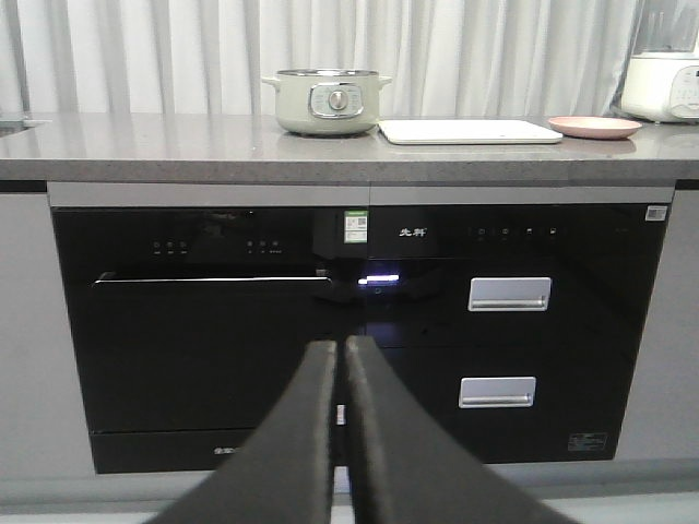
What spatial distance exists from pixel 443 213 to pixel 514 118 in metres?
0.683

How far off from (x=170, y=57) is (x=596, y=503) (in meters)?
1.603

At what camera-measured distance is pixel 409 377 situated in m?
1.174

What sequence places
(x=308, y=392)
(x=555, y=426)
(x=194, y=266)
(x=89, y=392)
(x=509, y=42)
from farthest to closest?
1. (x=509, y=42)
2. (x=555, y=426)
3. (x=89, y=392)
4. (x=194, y=266)
5. (x=308, y=392)

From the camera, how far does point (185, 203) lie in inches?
39.87

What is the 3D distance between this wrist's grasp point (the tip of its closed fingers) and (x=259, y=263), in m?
0.956

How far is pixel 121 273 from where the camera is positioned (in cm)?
105.2

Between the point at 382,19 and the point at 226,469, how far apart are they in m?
1.601

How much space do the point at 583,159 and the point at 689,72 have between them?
63.5 centimetres

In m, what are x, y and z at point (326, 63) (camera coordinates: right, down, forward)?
(-0.030, -0.500, 1.543)

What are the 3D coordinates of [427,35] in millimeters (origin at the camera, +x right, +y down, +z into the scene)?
(258, -579, 1540)

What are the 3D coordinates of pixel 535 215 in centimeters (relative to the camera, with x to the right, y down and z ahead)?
(38.8, -4.6, 105.8)

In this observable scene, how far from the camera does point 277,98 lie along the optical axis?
123.5cm

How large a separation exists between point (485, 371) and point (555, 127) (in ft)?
1.920

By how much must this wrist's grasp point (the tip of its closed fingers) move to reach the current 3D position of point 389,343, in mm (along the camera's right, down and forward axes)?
(111, 190, 1021)

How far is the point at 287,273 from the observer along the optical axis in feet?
3.525

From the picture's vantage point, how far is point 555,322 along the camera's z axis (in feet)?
3.756

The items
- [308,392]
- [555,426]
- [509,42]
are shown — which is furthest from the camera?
[509,42]

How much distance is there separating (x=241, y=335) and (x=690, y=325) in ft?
3.107

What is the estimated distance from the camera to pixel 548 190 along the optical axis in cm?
103.8

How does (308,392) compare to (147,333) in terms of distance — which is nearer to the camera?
(308,392)

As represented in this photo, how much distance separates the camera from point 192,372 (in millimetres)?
1131

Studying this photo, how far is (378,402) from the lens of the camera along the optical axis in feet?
0.288

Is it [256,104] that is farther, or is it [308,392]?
[256,104]

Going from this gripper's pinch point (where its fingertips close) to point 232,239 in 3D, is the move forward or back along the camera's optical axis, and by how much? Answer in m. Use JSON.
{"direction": "forward", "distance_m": 0.924}

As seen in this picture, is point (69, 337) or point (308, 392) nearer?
point (308, 392)

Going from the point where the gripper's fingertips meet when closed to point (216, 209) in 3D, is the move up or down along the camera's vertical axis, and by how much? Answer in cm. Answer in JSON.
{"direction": "up", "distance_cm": 8.7}
